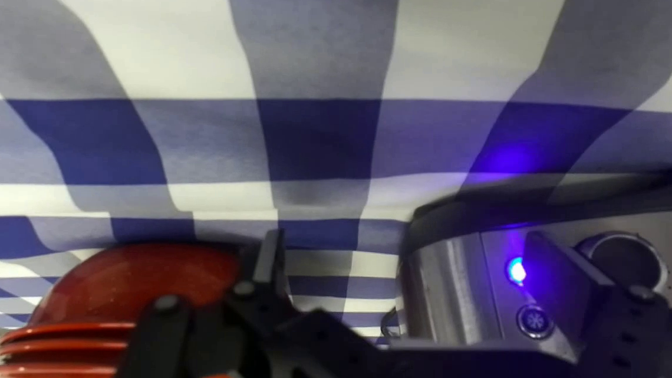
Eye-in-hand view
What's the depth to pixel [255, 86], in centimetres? 13.9 cm
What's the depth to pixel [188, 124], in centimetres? 15.4 cm
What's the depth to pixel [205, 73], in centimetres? 13.4 cm
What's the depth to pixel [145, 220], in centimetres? 21.5 cm
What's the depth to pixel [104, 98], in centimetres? 14.1 cm
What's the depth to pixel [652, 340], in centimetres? 9.3 cm
